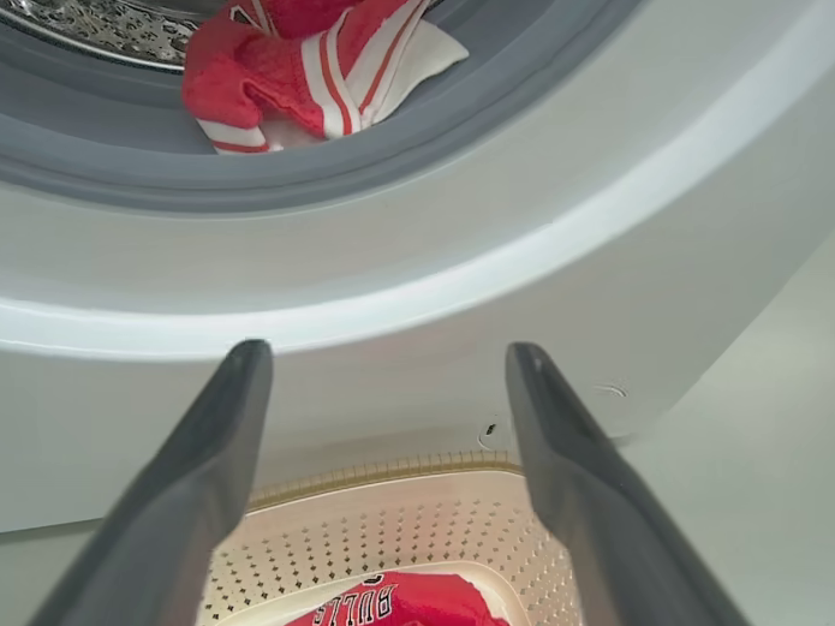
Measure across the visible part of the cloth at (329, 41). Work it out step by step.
Actual size ~ 10.0 cm
Edge pixels: (184, 74), (423, 20)
Size in pixels = sqrt((423 - 184)**2 + (74 - 20)**2) = 245 px
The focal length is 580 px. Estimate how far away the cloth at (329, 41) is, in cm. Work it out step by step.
Depth = focal length * actual size / size in pixels = 580 * 10.0 / 245 = 23.7 cm
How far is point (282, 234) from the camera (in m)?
0.254
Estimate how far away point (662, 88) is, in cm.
22.7
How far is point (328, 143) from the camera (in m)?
0.218
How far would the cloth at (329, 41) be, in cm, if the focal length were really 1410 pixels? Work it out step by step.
Depth = focal length * actual size / size in pixels = 1410 * 10.0 / 245 = 57.6 cm
